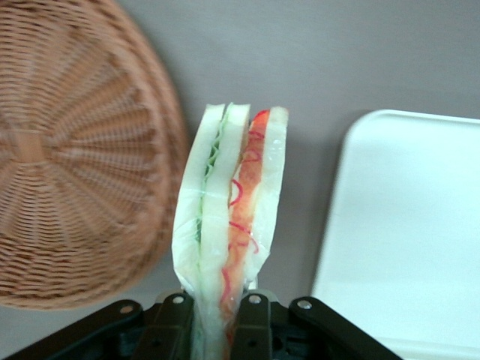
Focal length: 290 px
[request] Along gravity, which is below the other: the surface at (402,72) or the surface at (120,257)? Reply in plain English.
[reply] The surface at (402,72) is lower.
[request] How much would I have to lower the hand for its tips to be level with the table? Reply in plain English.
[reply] I'd estimate 127 mm.
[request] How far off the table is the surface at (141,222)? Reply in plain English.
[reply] It's 21 mm up.
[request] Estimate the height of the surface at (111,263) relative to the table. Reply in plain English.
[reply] It's 31 mm up.
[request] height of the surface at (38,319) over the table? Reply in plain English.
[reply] It's 0 mm up.
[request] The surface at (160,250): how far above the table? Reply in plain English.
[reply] Its height is 55 mm.
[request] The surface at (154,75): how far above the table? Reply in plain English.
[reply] Its height is 57 mm.
